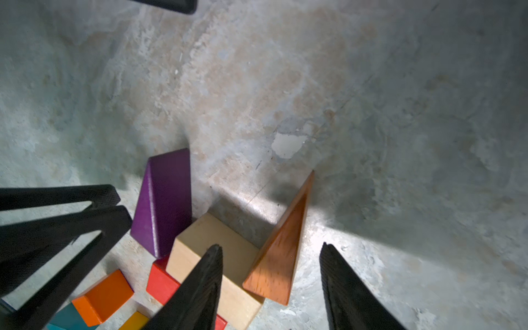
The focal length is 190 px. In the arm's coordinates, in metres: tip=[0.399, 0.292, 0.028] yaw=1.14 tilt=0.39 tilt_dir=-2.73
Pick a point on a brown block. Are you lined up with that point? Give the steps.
Brown block: at (268, 281)
Where the gripper would land: (269, 268)
Gap right in the image ≈ 0.000 m
Gap up in the image ≈ -0.007 m
Image right, in the arm's axes = (cos(yaw), sin(yaw)) = (cos(1.14), sin(1.14)) = (0.418, 0.909)
Image up, in the arm's axes = (-sin(yaw), cos(yaw)) = (-0.909, 0.418)
Move = gap right · image right + gap up · image up = 0.000 · (0.418, 0.909) + (-0.007) · (-0.909, 0.418) = (0.006, -0.003) m
Target = tip + move = (0.399, 0.292) + (0.006, -0.003) = (0.405, 0.289) m
Length of the move = √(0.006² + (-0.003)²) = 0.007 m
Lined up (within 0.02 m)? 0.007 < 0.02, so yes
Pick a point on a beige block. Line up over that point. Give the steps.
Beige block: at (239, 304)
Where the gripper would land: (269, 268)
Gap right in the image ≈ -0.015 m
Gap up in the image ≈ -0.020 m
Image right, in the arm's axes = (cos(yaw), sin(yaw)) = (cos(1.14), sin(1.14)) = (0.418, 0.909)
Image up, in the arm's axes = (-sin(yaw), cos(yaw)) = (-0.909, 0.418)
Move = gap right · image right + gap up · image up = -0.015 · (0.418, 0.909) + (-0.020) · (-0.909, 0.418) = (0.012, -0.022) m
Target = tip + move = (0.399, 0.292) + (0.012, -0.022) = (0.411, 0.270) m
Length of the move = √(0.012² + (-0.022)²) = 0.025 m
Already lined up (within 0.02 m)? 0.025 ≥ 0.02, so no
